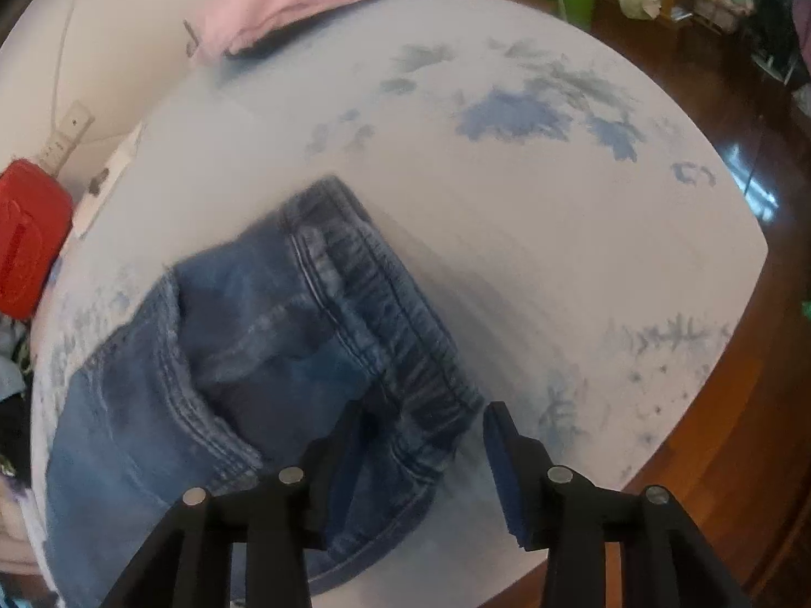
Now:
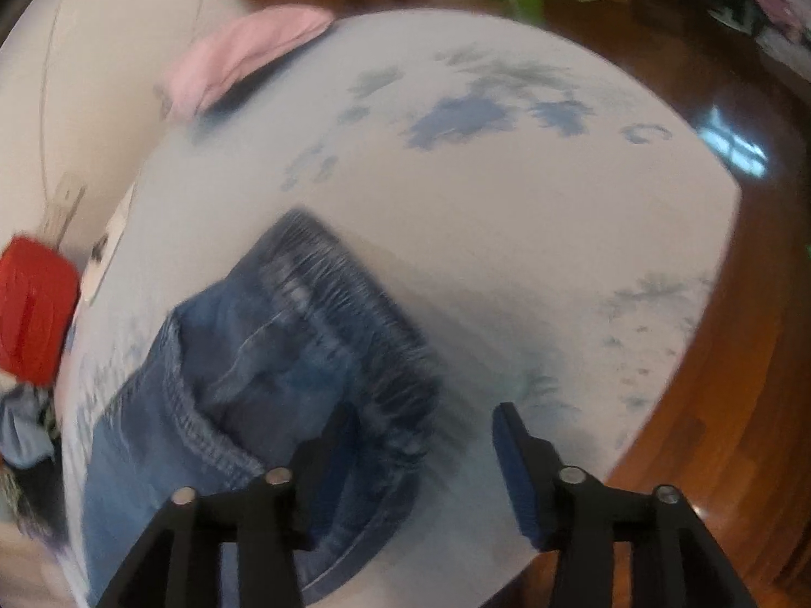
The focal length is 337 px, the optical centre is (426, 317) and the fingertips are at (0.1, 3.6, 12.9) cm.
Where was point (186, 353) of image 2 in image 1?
[185, 318]
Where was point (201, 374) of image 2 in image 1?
[201, 346]
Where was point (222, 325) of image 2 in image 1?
[233, 295]
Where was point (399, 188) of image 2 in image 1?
[441, 175]
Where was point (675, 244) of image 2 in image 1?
[705, 291]
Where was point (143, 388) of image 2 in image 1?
[130, 347]
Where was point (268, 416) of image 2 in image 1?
[272, 403]
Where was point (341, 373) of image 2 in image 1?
[369, 374]
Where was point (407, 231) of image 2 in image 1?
[445, 225]
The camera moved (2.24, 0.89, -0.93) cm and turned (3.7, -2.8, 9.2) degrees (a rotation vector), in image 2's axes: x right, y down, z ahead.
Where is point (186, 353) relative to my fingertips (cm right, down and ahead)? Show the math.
Match in image 1: (185, 318)
Lens distortion: too large to triangulate
Depth by eye ≈ 14.9 cm
Right of the camera ≈ -13.1 cm
Down from the camera ≈ 1.9 cm
Offset = (right, down, depth) - fingertips = (-13.1, 1.9, 14.9) - (0.1, 3.6, 12.9) = (-13.2, -1.7, 2.0) cm
Would closing now pinch that exact spot? no
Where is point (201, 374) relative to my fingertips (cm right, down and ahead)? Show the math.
Match in image 1: (201, 346)
Lens distortion: too large to triangulate
Depth by eye ≈ 14.3 cm
Right of the camera ≈ -11.5 cm
Down from the camera ≈ 3.0 cm
Offset = (right, down, depth) - fingertips = (-11.5, 3.0, 14.3) - (0.1, 3.6, 12.9) = (-11.6, -0.6, 1.4) cm
Would closing now pinch that exact spot? no
